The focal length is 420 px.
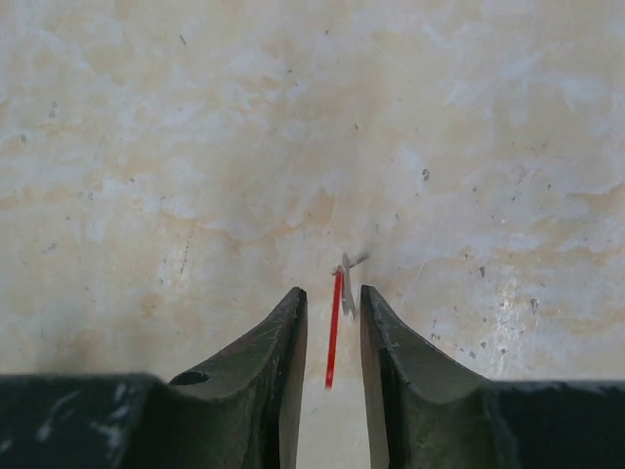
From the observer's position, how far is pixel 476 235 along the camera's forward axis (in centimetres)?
20.7

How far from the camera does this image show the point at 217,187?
239 mm

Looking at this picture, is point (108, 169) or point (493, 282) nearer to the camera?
point (493, 282)

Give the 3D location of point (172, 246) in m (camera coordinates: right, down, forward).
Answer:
(-0.078, 0.007, 0.244)

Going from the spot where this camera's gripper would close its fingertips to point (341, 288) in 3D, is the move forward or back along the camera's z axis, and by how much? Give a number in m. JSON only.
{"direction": "forward", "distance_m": 0.073}

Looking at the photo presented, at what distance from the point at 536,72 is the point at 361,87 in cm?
8.8

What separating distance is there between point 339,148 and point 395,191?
38 mm

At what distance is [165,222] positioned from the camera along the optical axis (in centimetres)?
24.6

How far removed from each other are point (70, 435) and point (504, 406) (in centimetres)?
3.3

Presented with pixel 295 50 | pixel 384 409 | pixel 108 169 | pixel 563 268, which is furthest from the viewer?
pixel 108 169

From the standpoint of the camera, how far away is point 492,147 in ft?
0.676

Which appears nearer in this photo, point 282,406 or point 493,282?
point 282,406

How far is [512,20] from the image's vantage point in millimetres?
205

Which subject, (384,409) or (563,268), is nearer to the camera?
(384,409)

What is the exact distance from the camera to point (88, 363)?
25.5cm

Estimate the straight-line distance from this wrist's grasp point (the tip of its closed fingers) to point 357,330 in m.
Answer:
0.078

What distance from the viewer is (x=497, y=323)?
8.00 inches

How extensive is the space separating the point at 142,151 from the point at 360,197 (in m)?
0.129

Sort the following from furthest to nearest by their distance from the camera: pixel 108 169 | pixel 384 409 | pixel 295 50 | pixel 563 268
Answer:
1. pixel 108 169
2. pixel 295 50
3. pixel 563 268
4. pixel 384 409

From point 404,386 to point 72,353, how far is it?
0.250m

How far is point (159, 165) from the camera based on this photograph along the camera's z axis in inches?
9.75

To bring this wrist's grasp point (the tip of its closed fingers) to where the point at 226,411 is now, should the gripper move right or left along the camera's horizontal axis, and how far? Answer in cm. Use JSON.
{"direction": "left", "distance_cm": 1.7}

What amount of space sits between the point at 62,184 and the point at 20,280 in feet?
0.210

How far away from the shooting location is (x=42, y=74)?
0.875 ft

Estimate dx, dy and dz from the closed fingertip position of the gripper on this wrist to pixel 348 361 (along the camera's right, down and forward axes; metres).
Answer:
(0.011, 0.045, 0.071)

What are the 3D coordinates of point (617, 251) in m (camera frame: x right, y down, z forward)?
(0.147, 0.008, 0.191)

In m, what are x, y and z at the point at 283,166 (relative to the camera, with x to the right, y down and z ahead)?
(-0.015, -0.037, 0.231)
